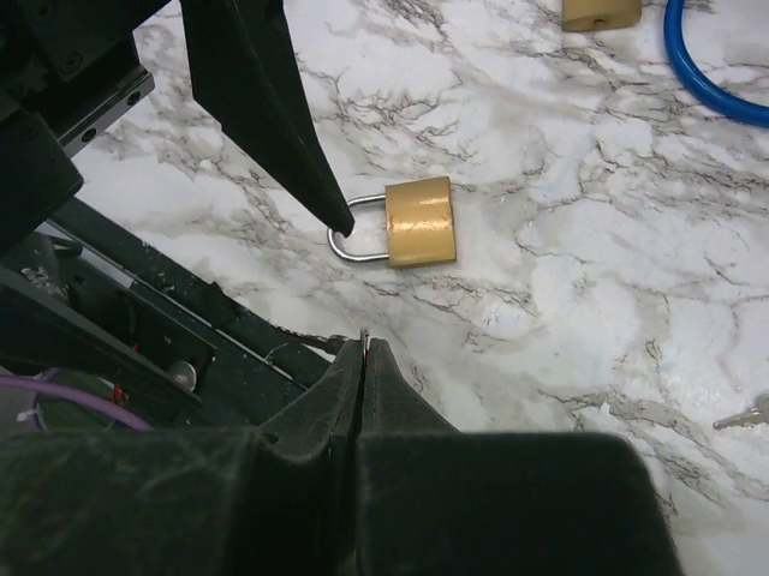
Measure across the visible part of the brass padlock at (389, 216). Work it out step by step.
True size ≈ 6.4 cm
Endpoints: (386, 188), (396, 267)
Apparent size = √((396 - 386)² + (267 - 188)²) = 80 px
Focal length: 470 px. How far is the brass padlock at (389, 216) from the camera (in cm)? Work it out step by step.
Depth = focal length × true size / apparent size = 470 × 6.4 / 80 = 37.6 cm
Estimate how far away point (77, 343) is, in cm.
12.1
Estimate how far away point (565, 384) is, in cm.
32.3
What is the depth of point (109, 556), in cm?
2.9
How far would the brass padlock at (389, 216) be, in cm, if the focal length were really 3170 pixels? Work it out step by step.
Depth = focal length × true size / apparent size = 3170 × 6.4 / 80 = 253.6 cm
